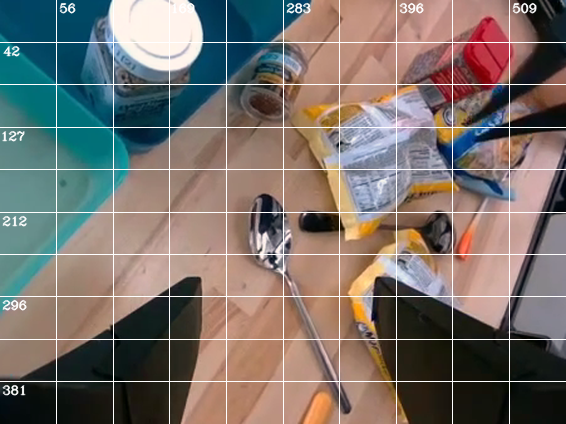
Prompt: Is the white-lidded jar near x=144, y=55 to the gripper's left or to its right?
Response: Left.

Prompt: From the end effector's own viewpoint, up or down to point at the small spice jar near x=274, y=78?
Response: Up.

